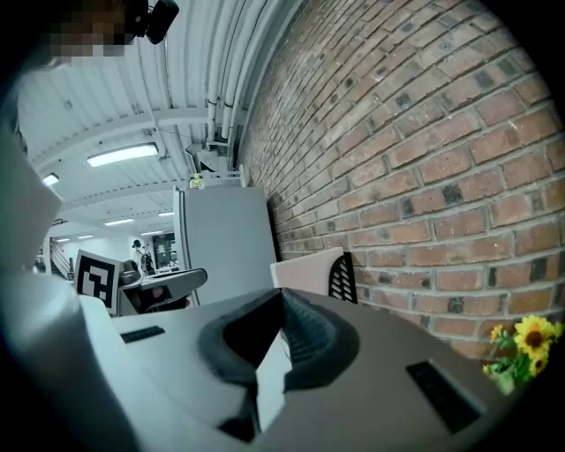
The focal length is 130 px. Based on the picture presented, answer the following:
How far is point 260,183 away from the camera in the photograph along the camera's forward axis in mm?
1092

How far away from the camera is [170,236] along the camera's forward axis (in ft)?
10.33

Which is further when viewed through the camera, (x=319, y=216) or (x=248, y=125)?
(x=248, y=125)

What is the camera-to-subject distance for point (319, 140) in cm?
44.7

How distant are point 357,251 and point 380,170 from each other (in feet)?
0.78

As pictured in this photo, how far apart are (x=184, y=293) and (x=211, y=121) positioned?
1.66m

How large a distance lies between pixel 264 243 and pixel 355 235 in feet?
1.75

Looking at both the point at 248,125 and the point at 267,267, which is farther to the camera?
the point at 248,125

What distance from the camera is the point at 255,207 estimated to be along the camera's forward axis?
31.63 inches

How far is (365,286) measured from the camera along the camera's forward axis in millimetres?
355

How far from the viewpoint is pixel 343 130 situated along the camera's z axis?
343mm

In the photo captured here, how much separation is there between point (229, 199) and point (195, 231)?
0.862ft

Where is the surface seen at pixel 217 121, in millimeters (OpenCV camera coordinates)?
(-801, -1288, 1317)

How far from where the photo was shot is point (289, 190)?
2.295 feet

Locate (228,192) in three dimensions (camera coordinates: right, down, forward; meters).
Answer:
(-0.318, -0.188, 0.746)

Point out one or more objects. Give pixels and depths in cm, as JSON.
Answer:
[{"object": "holder", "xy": [342, 275], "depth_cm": 37.1}, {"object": "folder", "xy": [309, 264], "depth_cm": 35.5}]

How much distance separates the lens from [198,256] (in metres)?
0.62

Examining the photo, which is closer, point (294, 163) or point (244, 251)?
point (294, 163)
